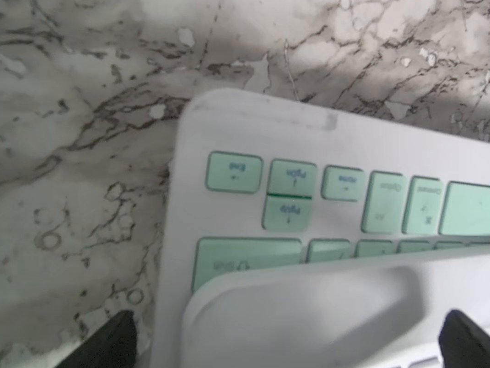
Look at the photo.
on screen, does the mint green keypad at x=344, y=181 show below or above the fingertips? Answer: above
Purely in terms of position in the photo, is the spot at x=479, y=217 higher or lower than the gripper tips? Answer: higher
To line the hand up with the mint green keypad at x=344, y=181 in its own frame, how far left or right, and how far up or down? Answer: right: 0.017 m / up: 0.041 m
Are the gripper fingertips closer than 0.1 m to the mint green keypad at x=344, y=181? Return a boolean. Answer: true
